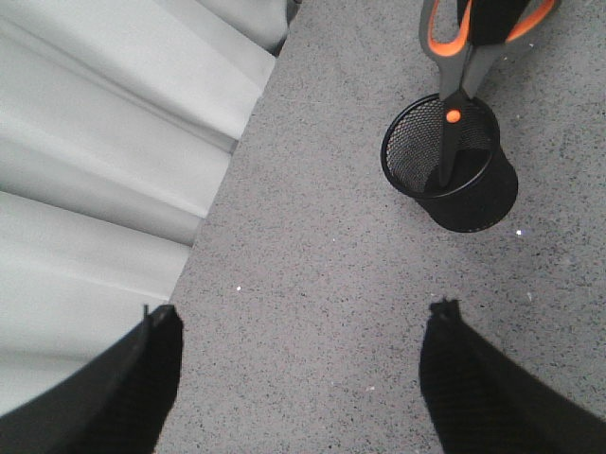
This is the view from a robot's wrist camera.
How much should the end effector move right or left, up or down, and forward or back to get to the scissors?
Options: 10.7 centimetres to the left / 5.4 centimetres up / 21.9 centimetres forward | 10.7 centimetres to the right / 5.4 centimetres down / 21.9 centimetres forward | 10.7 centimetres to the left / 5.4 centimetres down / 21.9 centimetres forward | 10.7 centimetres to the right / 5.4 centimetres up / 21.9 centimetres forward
10.7 centimetres to the right / 5.4 centimetres up / 21.9 centimetres forward
